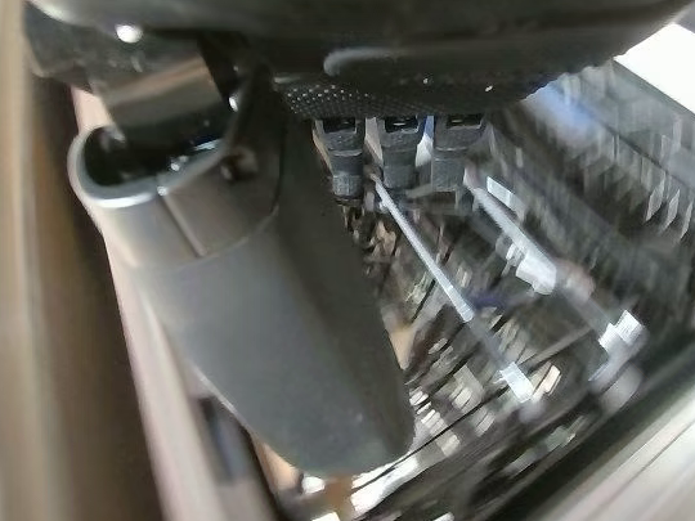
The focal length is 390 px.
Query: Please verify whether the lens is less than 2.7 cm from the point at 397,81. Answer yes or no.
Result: no
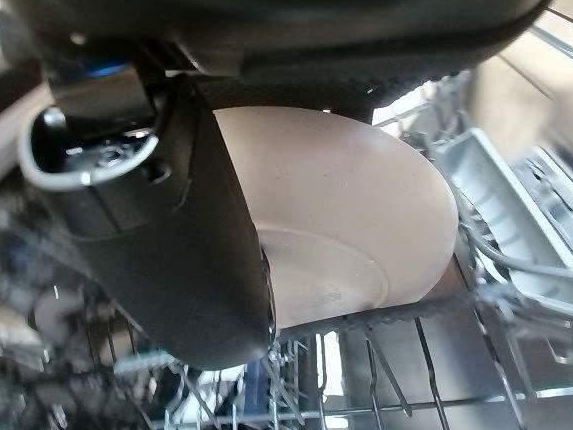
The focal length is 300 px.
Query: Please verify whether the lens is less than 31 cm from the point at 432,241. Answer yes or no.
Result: yes
